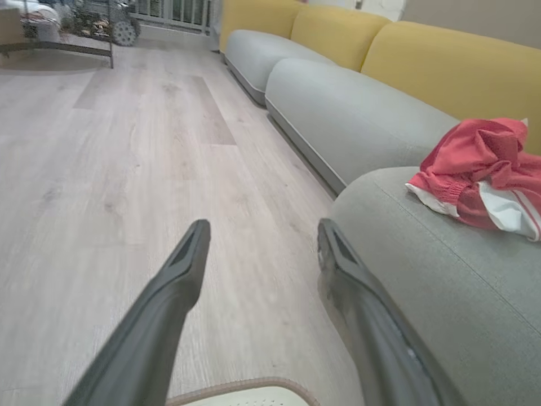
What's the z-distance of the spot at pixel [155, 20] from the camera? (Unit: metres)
3.163 metres
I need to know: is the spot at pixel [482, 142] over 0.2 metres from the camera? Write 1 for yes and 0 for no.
1
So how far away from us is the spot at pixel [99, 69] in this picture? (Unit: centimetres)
181.5 centimetres
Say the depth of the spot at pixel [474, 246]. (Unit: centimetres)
40.1 centimetres
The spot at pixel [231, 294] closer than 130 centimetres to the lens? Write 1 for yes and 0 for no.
1
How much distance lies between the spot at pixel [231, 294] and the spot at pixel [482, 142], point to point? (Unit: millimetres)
579 millimetres
